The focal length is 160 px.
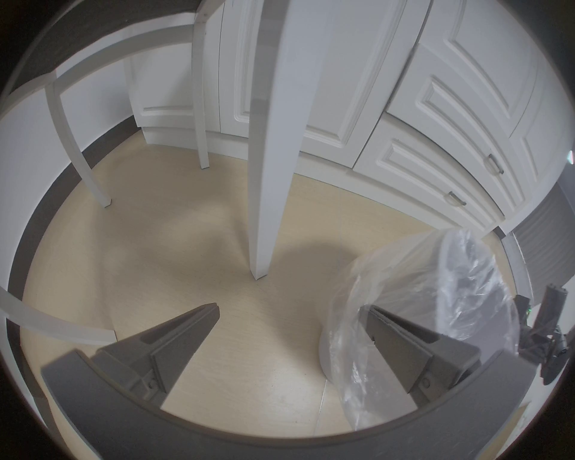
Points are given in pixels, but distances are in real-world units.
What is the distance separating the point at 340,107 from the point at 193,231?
43.3 cm

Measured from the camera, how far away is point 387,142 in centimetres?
31.8

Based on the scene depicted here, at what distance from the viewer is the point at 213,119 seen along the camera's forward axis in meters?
0.358

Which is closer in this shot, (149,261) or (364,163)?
(149,261)

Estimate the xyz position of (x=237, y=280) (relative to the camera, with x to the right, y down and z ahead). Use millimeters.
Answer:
(-95, 95, 277)

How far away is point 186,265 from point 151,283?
0.082m

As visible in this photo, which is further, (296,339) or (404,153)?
(404,153)

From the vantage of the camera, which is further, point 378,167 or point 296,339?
point 378,167

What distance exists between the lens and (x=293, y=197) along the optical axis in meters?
0.420

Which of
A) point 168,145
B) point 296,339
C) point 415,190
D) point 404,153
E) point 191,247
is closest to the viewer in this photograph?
point 296,339

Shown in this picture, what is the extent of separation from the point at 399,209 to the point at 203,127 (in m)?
0.667

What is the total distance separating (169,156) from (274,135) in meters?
0.581

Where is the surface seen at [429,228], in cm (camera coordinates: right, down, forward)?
(56.9, -0.7, 48.8)

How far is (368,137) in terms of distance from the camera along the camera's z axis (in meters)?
0.323

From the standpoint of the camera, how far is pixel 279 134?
7.4 centimetres

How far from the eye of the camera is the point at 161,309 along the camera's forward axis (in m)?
0.215

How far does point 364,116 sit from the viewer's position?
286mm

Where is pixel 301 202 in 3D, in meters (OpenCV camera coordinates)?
(0.039, -0.076, 0.416)

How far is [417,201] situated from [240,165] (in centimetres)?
60.4

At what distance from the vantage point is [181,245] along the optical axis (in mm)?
289

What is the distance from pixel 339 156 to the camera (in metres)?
0.389

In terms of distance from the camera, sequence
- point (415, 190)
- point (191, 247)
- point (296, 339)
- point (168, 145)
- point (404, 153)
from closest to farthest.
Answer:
point (296, 339) → point (191, 247) → point (404, 153) → point (415, 190) → point (168, 145)

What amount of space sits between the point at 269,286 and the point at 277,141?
25.9 cm
